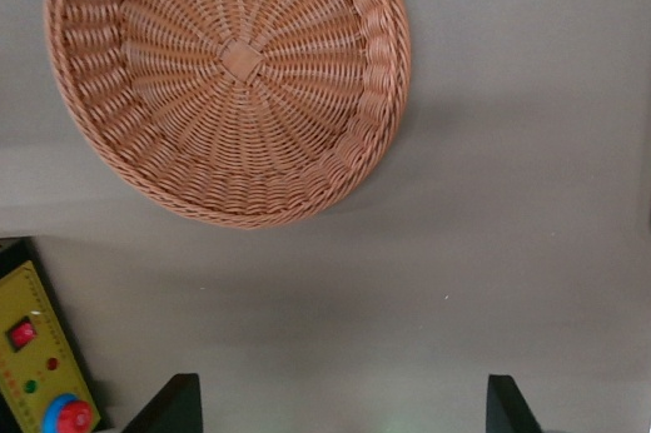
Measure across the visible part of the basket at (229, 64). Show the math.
Actual size ≈ 29.3 cm
Opposite edges: (54, 73), (408, 73)
Size in pixels = 408 - 54 = 354 px
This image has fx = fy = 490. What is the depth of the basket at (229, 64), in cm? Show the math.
Depth = focal length * actual size / size in pixels = 490 * 29.3 / 354 = 40.6 cm
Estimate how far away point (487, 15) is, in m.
0.424
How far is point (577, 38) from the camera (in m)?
0.429
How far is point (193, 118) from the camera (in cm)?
45.7
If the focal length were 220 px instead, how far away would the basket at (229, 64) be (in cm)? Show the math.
Depth = focal length * actual size / size in pixels = 220 * 29.3 / 354 = 18.2 cm
